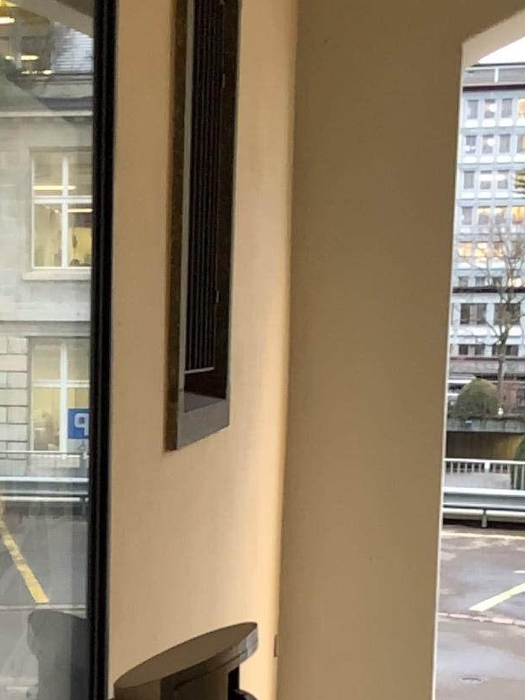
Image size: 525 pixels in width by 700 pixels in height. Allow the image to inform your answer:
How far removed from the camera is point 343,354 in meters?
4.08

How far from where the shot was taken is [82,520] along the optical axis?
54.6 inches

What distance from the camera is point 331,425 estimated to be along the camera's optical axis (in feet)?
13.4

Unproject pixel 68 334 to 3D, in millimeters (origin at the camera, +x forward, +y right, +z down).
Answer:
(1326, -190, -15)

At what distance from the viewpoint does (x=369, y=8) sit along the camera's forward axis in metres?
4.07

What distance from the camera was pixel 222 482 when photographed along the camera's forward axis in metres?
2.77

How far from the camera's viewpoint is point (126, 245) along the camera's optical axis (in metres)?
1.82

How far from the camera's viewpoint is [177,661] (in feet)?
5.39

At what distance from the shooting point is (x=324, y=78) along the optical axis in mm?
4090

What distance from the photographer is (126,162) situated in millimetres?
1816
